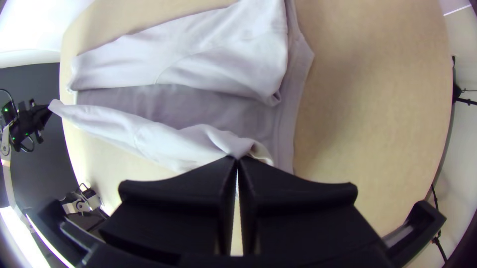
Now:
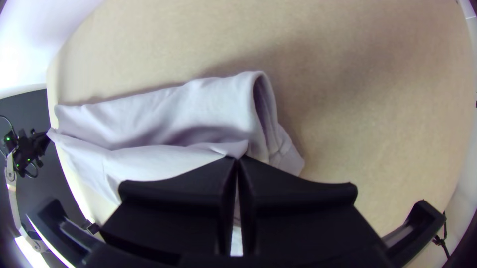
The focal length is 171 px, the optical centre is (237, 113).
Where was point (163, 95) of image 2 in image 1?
[217, 10]
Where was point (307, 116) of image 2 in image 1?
[314, 26]
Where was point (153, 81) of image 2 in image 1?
[206, 6]
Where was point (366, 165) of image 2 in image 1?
[360, 67]
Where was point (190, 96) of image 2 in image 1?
[240, 8]
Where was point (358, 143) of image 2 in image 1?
[351, 48]
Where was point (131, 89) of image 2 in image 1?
[183, 13]
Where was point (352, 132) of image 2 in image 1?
[344, 39]
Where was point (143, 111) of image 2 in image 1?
[196, 22]
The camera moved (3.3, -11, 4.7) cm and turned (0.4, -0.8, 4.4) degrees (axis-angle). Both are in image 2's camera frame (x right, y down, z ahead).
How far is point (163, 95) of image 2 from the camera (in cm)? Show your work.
Match in image 1: (217, 10)
Lens distortion: too large to triangulate
Estimated depth ≈ 14.2 cm
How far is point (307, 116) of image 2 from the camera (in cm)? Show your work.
Match in image 1: (314, 26)
Lens distortion: too large to triangulate
Estimated depth ≈ 12.0 cm
